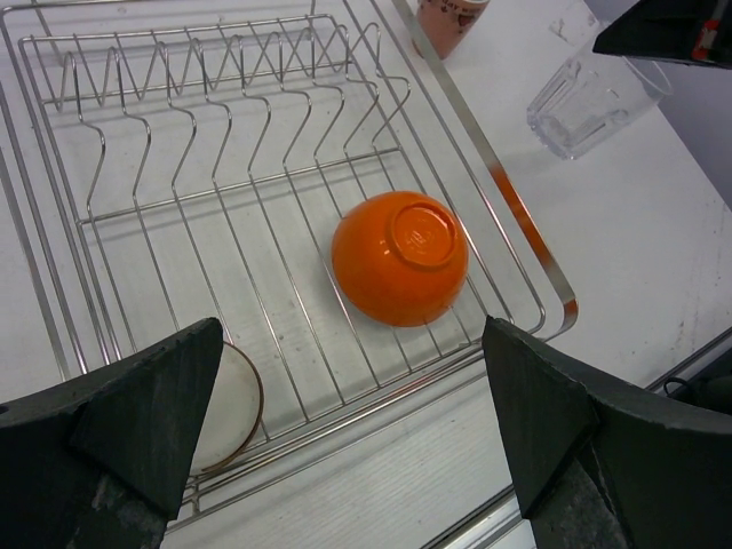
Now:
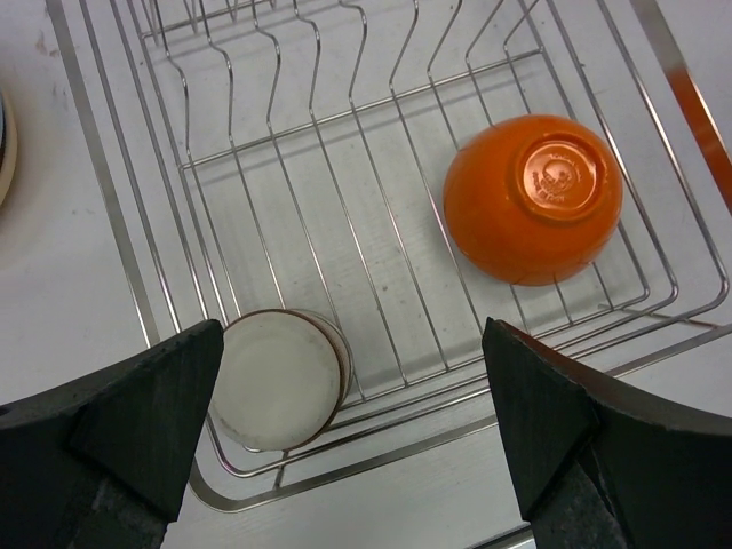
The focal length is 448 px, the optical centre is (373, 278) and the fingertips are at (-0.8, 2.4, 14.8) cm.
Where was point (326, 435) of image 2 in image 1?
[230, 472]
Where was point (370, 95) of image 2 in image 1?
[265, 171]
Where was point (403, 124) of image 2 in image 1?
[295, 196]
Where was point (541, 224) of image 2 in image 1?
[414, 270]
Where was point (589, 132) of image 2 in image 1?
[441, 204]
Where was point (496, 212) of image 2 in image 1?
[377, 263]
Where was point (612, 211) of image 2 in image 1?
[463, 261]
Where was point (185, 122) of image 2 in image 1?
[92, 181]
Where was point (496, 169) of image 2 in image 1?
[376, 230]
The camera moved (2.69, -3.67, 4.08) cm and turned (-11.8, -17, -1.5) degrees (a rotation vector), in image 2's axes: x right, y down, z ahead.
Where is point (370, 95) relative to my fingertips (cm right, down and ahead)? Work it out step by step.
Match in image 1: (265, 171)
Lens distortion: small
Without the rotation = (265, 171) rotated by (11.8, 17, 1.5) degrees = (402, 69)
Shift in x = 402 - 370 = 32 px
Pixels from centre = 402 - 373 = 29 px
Depth = (focal length * move right - pixels from centre * move ahead) / shift = (448 * 2.69 - 29 * 4.08) / 32 = (1205.12 - 118.32) / 32 = 1086.8 / 32 = 34.0 cm
Right of the camera = (x - centre x) * depth / focal length = (370 - 373) * 34.0 / 448 = -0.2 cm
Down from the camera = (y - centre y) * depth / focal length = (95 - 278) * 34.0 / 448 = -13.9 cm
Offset = (right, down, depth) - fingertips = (-0.2, -13.9, 34.0) - (-0.8, 2.4, 14.8) = (0.6, -16.3, 19.2) cm
Would closing now pinch that exact spot? no
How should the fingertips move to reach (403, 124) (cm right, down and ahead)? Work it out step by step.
Match in image 1: (295, 196)
Lens distortion: small
Without the rotation = (295, 196) rotated by (11.8, 17, 1.5) degrees = (432, 95)
Shift in x = 432 - 403 = 29 px
Pixels from centre = 432 - 373 = 59 px
Depth = (focal length * move right - pixels from centre * move ahead) / shift = (448 * 2.69 - 59 * 4.08) / 29 = (1205.12 - 240.72) / 29 = 964.4 / 29 = 33.3 cm
Right of the camera = (x - centre x) * depth / focal length = (403 - 373) * 33.3 / 448 = 2.2 cm
Down from the camera = (y - centre y) * depth / focal length = (124 - 278) * 33.3 / 448 = -11.4 cm
Offset = (right, down, depth) - fingertips = (2.2, -11.4, 33.3) - (-0.8, 2.4, 14.8) = (3.0, -13.8, 18.5) cm
Would closing now pinch that exact spot? no
